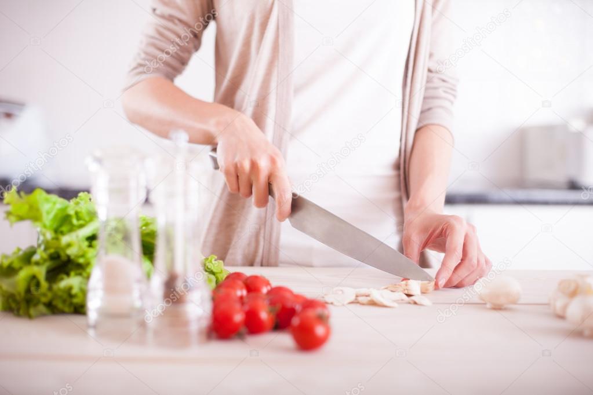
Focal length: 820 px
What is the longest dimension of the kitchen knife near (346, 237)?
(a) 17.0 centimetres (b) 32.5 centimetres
b
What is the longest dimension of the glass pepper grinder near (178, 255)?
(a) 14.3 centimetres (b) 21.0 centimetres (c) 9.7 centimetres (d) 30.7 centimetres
b
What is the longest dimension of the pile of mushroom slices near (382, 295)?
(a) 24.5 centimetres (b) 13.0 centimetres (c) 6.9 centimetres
b
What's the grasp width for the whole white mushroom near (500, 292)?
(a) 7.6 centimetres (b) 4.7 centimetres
b
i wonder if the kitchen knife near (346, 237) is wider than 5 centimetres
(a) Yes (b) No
b
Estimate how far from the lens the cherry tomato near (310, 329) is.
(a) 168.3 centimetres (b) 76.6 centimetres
b
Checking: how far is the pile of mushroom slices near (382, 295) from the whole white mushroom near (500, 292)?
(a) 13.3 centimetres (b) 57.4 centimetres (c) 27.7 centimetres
a
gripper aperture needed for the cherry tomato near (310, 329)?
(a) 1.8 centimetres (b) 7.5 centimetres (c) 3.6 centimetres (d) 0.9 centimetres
c
